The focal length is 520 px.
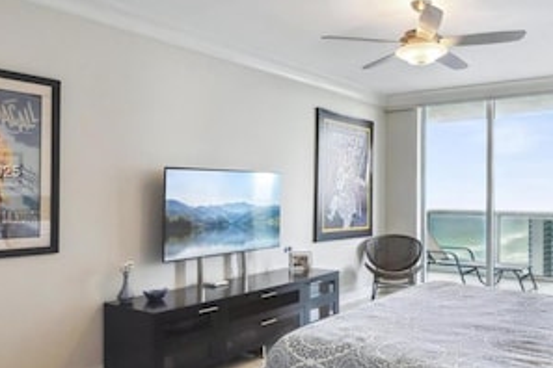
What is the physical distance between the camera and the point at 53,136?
143 inches

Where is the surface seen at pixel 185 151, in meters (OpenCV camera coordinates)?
(-0.68, -0.26, 4.37)

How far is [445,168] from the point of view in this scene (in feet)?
20.5

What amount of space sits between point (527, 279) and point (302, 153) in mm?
2949

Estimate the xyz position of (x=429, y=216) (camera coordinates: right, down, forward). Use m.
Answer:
(1.96, 0.41, 6.41)

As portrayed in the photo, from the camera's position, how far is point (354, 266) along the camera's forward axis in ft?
20.2

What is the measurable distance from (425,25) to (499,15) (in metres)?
0.76

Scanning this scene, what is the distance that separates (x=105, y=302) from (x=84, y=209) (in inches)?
26.1

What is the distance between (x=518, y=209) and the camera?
5621 mm

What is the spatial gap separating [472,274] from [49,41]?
16.1ft

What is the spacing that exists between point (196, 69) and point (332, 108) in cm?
188

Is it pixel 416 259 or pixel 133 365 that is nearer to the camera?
pixel 133 365

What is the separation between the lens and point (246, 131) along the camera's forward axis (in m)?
4.87

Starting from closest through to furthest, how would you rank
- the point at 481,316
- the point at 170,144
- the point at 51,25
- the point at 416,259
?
the point at 481,316
the point at 51,25
the point at 170,144
the point at 416,259

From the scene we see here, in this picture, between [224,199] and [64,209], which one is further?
[224,199]

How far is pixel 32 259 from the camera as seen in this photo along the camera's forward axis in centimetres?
357

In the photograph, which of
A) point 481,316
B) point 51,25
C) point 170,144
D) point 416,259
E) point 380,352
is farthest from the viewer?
point 416,259

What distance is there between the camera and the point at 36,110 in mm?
3549

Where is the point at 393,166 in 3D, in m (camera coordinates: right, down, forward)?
(1.53, -0.23, 6.54)

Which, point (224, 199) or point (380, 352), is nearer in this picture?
point (380, 352)

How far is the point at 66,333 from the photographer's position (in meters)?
3.73

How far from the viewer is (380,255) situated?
621 centimetres

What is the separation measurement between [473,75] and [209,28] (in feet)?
9.03
